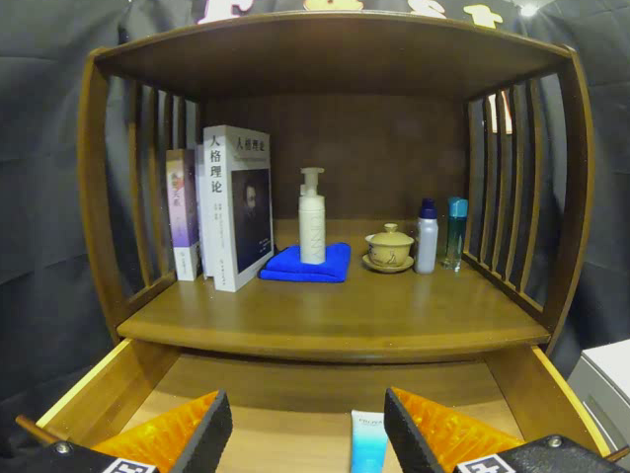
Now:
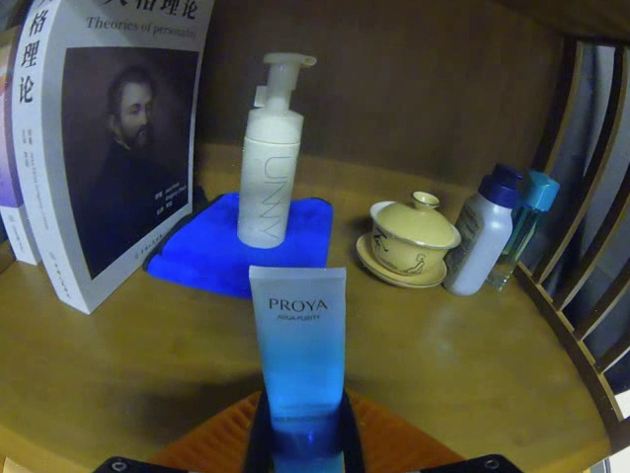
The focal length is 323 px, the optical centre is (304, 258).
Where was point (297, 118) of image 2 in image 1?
[321, 197]
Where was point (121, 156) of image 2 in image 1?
[248, 221]
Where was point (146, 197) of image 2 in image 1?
[255, 242]
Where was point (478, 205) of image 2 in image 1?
[417, 222]
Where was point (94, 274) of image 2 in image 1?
[239, 271]
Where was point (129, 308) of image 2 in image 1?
[256, 288]
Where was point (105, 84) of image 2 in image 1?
[241, 187]
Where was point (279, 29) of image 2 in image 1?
[302, 151]
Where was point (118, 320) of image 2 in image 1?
[248, 297]
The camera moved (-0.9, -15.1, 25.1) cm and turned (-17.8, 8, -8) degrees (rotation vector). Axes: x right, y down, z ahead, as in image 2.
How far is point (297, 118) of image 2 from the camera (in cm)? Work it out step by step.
In image 1: (321, 197)
Lens distortion: too large to triangulate
Depth ~ 21.4 cm
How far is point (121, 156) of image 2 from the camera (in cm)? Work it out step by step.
In image 1: (248, 221)
Lens distortion: too large to triangulate
Depth ~ 18.1 cm
